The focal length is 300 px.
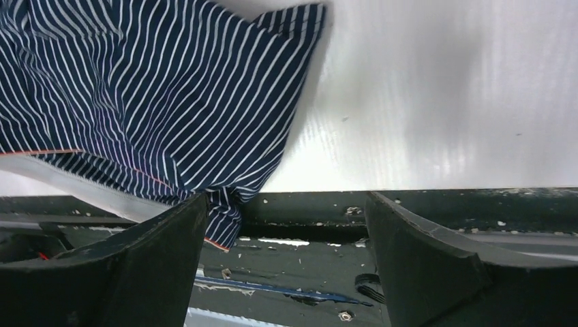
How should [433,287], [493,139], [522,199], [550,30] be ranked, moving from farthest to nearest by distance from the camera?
[522,199]
[493,139]
[550,30]
[433,287]

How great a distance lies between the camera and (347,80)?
0.17 m

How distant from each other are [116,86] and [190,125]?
6.9cm

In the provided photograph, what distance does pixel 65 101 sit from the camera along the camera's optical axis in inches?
10.45

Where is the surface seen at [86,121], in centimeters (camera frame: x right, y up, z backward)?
(-18.3, 3.9, -26.6)

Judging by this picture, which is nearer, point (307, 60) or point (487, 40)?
point (487, 40)

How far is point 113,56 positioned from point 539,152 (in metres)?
0.28

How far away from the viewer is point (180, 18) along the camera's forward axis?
182mm

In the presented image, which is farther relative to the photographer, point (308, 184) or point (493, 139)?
point (308, 184)

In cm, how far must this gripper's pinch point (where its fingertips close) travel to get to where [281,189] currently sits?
7.6

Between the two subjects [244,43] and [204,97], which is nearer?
[244,43]

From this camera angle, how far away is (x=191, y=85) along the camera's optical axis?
20.3 centimetres

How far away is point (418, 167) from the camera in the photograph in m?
0.18

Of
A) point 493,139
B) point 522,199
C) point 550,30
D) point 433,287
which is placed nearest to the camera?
point 433,287

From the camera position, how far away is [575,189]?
0.16 meters

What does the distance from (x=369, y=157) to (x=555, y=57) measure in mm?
98

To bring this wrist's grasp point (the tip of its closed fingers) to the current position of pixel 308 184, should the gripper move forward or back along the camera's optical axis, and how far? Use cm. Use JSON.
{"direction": "forward", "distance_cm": 6.5}

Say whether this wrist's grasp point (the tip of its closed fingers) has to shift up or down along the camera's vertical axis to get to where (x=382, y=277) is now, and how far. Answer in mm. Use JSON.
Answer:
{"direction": "down", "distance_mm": 30}

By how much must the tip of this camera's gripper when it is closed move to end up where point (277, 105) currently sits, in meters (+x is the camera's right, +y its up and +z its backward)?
(-0.005, 0.054, -0.035)

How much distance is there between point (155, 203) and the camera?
29.5 cm

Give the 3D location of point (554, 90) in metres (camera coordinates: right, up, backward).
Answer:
(0.125, 0.035, -0.137)

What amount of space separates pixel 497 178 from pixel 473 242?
104 millimetres

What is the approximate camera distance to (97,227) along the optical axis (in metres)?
0.36

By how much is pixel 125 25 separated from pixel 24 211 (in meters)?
0.39

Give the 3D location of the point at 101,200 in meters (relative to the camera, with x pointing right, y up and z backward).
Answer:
(-0.190, -0.037, -0.299)

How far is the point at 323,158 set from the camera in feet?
0.65

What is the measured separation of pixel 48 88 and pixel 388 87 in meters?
0.29
